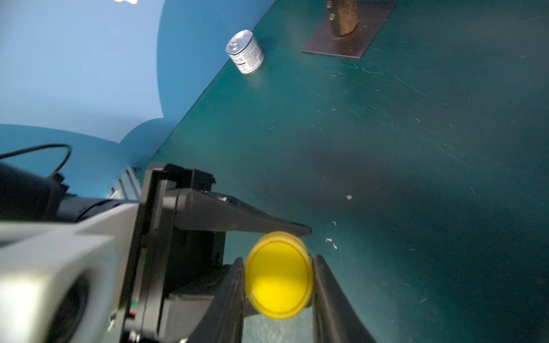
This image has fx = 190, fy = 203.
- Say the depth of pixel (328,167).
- That's 29.6 cm.
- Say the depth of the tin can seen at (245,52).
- That's 45.6 cm.
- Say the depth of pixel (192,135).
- That's 49.5 cm.
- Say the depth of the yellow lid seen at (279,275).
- That's 8.7 cm.
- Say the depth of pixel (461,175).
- That's 22.2 cm.
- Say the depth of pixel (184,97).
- That's 55.2 cm.
